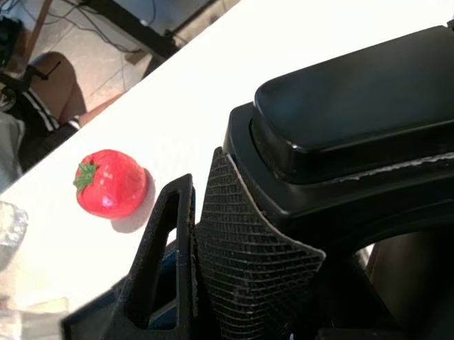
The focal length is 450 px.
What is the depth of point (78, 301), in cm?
53.5
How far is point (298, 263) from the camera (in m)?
0.085
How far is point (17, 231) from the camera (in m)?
0.658
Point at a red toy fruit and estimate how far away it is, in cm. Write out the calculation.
Pixel: (110, 182)
Opposite edges: (78, 169), (142, 201)
Size in the image = √((142 − 78)² + (201 − 169)²) = 72 px
Real size ≈ 7.8 cm
Distance = focal length × real size / size in the image = 450 × 7.8 / 72 = 48.8 cm
